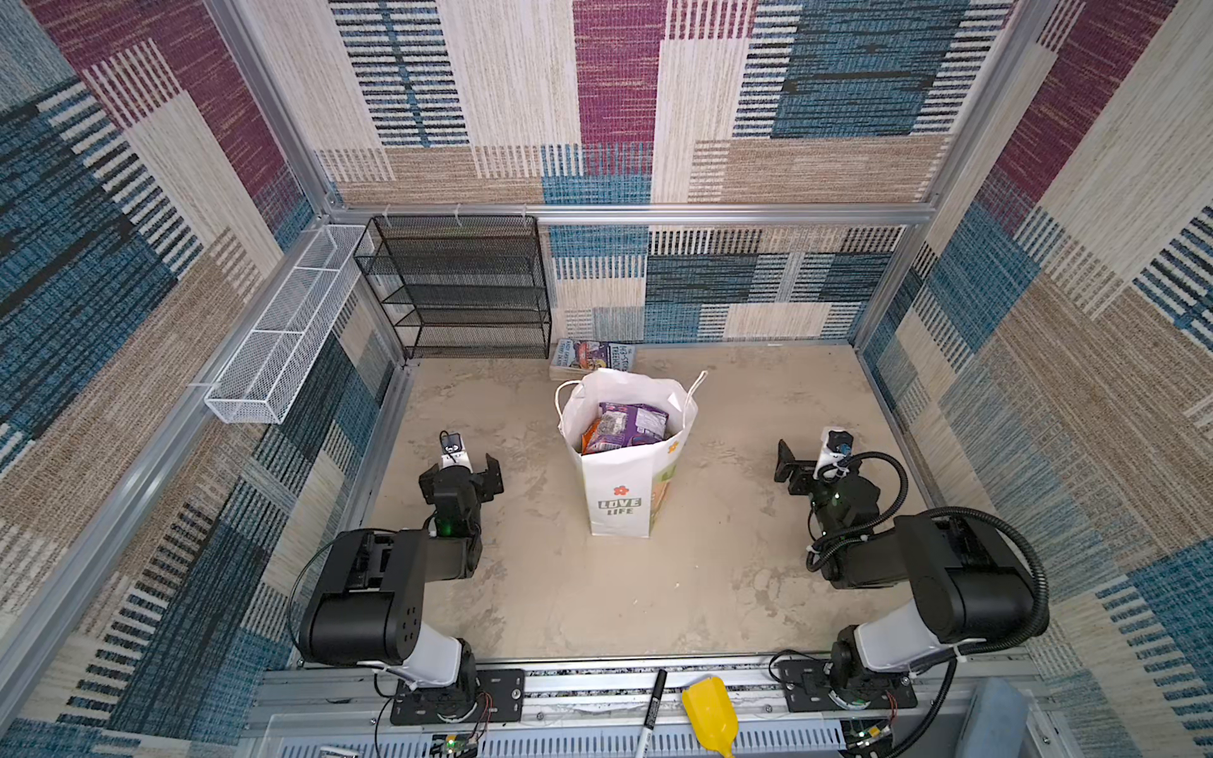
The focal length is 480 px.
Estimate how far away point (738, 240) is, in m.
1.06
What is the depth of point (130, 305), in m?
0.56
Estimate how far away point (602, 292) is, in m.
1.16
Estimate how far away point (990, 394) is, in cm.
85.5
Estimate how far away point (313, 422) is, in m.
0.91
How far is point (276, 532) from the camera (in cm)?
80.4
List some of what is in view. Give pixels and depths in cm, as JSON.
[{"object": "white wire mesh basket", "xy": [256, 383], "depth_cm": 70.9}, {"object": "black wire shelf rack", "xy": [428, 270], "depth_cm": 108.1}]
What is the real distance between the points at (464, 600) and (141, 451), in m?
0.50
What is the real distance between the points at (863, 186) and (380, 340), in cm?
114.0
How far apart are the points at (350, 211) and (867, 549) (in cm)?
107.3
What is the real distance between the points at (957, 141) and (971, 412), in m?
0.51
